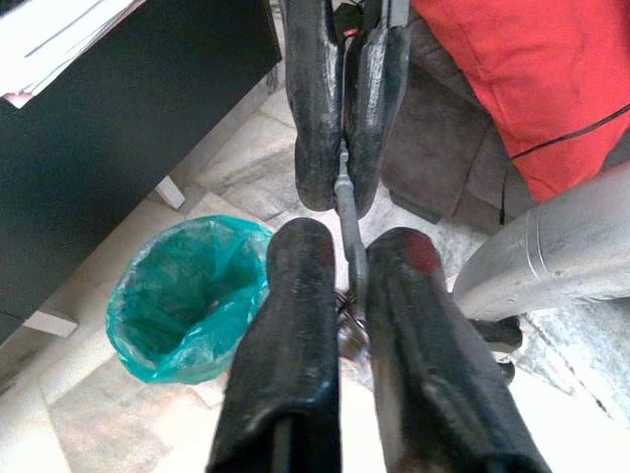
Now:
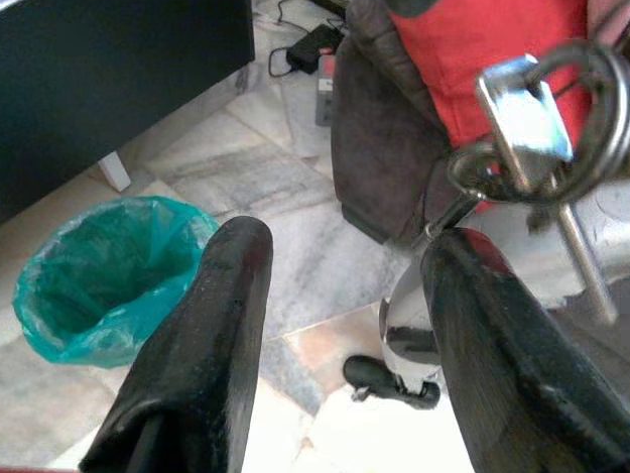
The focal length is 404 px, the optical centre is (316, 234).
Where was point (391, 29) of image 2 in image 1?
[417, 18]
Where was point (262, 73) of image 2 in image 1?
hidden
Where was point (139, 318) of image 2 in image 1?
[215, 334]
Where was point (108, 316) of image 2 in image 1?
[188, 335]
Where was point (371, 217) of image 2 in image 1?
[421, 200]
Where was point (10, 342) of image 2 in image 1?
[107, 361]
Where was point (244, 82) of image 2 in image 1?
[274, 79]
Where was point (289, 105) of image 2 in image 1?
hidden
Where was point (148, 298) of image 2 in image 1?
[220, 313]
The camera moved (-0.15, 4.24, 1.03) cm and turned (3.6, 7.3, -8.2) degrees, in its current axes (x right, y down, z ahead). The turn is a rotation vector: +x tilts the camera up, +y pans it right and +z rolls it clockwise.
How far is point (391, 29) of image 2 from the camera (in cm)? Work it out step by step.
In image 1: (417, 18)
Lens distortion: small
With the camera's turn undone = (417, 18) rotated by (-3.6, -7.3, 8.2) degrees = (388, 67)
Shift in y = 67 − 29 = 38 px
Pixels from centre = 67 − 234 = -167 px
Depth = (focal length × move down − pixels from centre × move ahead) / shift = (404 × 4.24 − (-167) × 1.03) / 38 = (1712.96 − (-172.01)) / 38 = 1884.97 / 38 = 49.6 cm
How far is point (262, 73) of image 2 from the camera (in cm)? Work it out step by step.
In image 1: hidden, so can't triangulate
Estimated depth ≈ 119.7 cm
